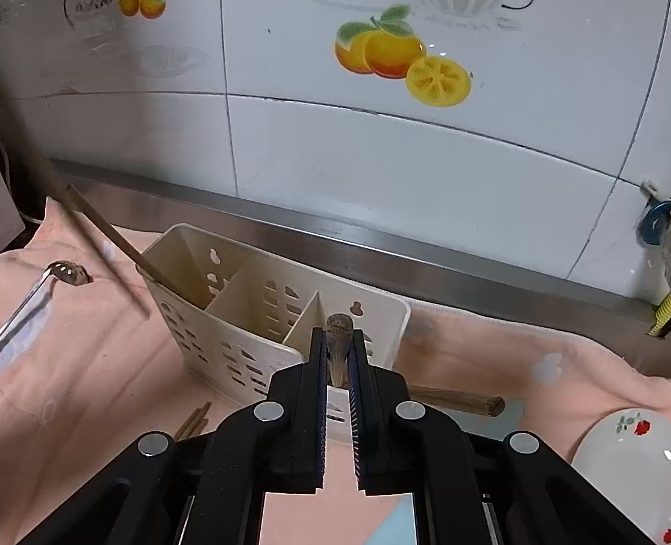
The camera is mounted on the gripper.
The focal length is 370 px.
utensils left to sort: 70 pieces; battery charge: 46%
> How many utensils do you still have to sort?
70 pieces
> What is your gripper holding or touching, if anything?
A wooden stick or handle
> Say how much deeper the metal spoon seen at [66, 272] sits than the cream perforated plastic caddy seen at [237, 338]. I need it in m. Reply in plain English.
The metal spoon seen at [66, 272] is farther from the camera than the cream perforated plastic caddy seen at [237, 338] by 0.157 m.
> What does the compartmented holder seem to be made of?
It seems to be made of cream-coloured plastic.
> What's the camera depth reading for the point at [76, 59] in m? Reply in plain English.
The distance from the camera to the point at [76, 59] is 0.298 m.
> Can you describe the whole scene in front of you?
A cream plastic holder with three compartments sits on a peach cloth in front of a white tiled wall with fruit pictures on it. A metal ladle or spoon lies to the left, a white plate with a red floral pattern is at the right, and some wooden sticks lie around the holder. My two black gripper fingers reach in from the bottom.
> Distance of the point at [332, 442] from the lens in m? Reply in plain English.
The camera sees the point at [332, 442] at a depth of 0.299 m.
